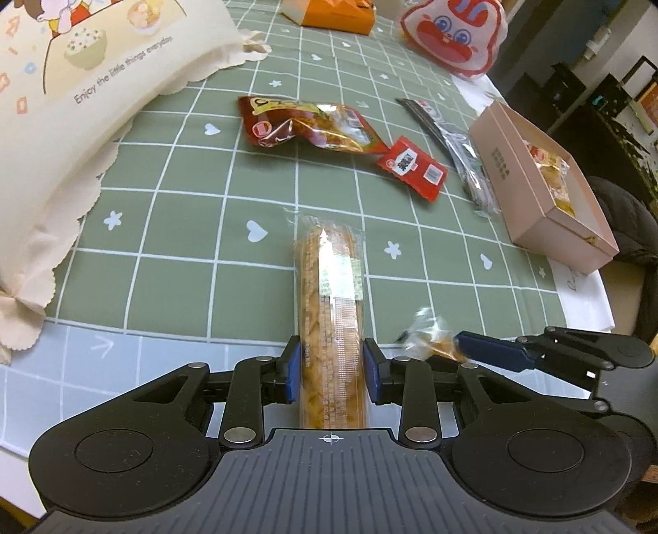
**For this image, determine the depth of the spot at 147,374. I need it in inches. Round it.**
5 in

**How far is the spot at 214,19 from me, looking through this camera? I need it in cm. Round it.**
24 cm

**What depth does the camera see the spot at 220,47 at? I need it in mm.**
261 mm

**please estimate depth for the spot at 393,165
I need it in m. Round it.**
0.26 m

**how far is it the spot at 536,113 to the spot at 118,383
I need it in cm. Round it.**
263 cm

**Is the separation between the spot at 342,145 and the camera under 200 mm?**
No

